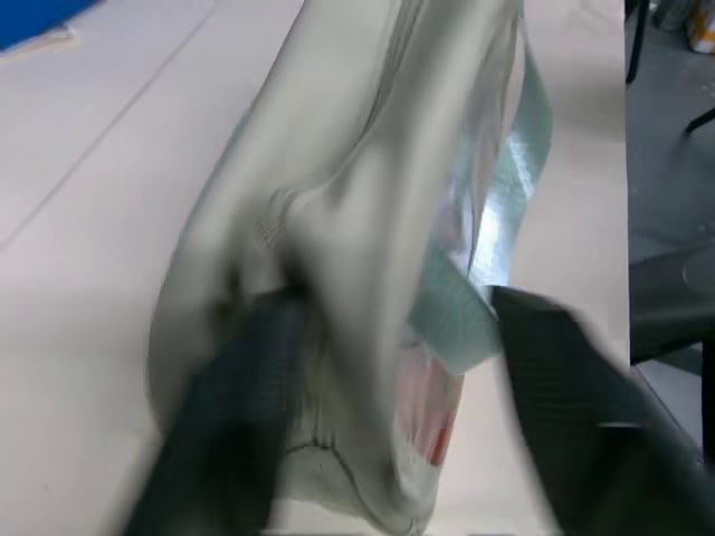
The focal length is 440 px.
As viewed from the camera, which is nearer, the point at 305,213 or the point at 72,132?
the point at 305,213

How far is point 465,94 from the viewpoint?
102 mm

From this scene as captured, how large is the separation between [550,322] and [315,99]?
0.082 meters

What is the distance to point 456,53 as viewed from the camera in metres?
0.102

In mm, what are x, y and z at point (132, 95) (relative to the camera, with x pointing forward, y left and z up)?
(352, 183, 142)

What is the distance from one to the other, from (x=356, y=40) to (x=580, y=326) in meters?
0.095

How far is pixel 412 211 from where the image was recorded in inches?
3.39

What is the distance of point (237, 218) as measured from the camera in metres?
0.098

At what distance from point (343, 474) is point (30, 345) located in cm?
22.0

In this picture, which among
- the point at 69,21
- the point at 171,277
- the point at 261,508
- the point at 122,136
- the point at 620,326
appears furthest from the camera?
the point at 69,21

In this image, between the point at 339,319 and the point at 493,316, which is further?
the point at 493,316

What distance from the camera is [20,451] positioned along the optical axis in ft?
0.681

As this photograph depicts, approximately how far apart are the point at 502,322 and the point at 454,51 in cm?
6.3

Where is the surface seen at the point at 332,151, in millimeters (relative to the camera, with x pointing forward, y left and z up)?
(113, 7, 31)

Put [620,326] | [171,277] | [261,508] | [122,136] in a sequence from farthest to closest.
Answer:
[122,136] → [620,326] → [171,277] → [261,508]

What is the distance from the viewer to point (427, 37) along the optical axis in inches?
4.17

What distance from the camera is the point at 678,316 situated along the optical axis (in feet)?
1.371

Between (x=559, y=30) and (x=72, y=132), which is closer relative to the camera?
(x=72, y=132)

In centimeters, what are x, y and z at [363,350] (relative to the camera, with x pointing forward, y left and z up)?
(8.0, -0.1, -1.4)

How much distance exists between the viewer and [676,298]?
0.421 m

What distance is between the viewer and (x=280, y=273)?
0.090 metres

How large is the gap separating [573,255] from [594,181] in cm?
7.0
